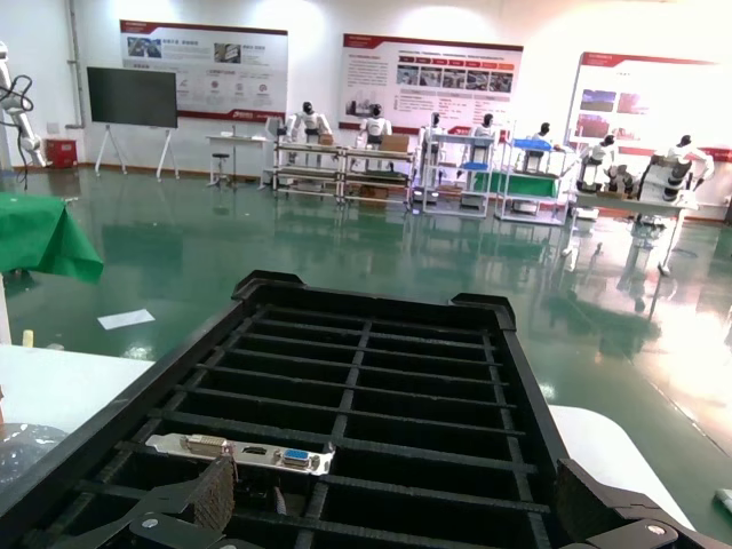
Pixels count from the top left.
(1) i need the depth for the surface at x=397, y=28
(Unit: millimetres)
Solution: 6004 mm.
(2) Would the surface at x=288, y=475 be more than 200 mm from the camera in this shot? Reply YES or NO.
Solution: YES.
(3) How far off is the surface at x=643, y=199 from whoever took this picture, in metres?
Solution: 3.873 m.
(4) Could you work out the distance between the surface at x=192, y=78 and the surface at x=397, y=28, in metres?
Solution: 3.010 m.
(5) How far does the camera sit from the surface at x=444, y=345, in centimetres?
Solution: 49.6 cm.
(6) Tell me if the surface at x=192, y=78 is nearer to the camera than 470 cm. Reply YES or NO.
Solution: NO.
